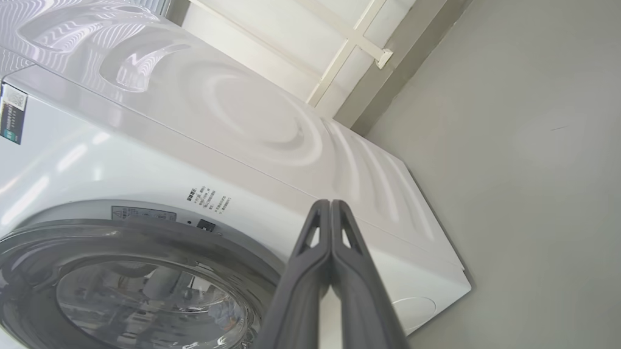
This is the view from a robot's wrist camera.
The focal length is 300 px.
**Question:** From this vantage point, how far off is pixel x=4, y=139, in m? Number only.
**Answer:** 0.313

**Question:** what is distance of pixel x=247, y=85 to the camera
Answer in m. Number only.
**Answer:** 0.550

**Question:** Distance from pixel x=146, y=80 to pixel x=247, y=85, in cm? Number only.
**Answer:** 19.3

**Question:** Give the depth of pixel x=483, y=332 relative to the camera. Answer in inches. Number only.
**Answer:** 17.1

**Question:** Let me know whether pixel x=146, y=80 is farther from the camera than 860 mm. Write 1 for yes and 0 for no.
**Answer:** 0

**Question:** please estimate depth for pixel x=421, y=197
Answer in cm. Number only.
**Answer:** 60.9

